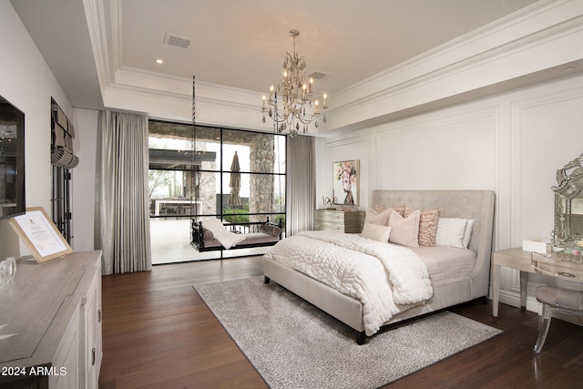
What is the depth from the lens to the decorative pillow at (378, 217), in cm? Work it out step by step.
Opposite edges: (365, 217), (389, 217)
True size parallel to the image plane ≈ 34.4 cm
Size in pixels = 389 - 365 = 24 px
Focal length ≈ 300 px
Depth = focal length × true size / size in pixels = 300 × 34.4 / 24 = 430.0 cm
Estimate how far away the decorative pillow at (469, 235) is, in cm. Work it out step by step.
Opposite edges: (471, 219), (465, 248)
True size parallel to the image plane ≈ 37.1 cm
Size in pixels = √((471 - 465)² + (248 - 219)²) = 30 px
Depth = focal length × true size / size in pixels = 300 × 37.1 / 30 = 371.0 cm
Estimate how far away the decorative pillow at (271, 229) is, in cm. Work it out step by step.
Opposite edges: (259, 229), (281, 231)
True size parallel to the image plane ≈ 34.9 cm
Size in pixels = √((281 - 259)² + (231 - 229)²) = 22 px
Depth = focal length × true size / size in pixels = 300 × 34.9 / 22 = 475.9 cm
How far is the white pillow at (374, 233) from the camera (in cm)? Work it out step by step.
Opposite edges: (362, 229), (389, 235)
True size parallel to the image plane ≈ 36.6 cm
Size in pixels = √((389 - 362)² + (235 - 229)²) = 28 px
Depth = focal length × true size / size in pixels = 300 × 36.6 / 28 = 392.1 cm
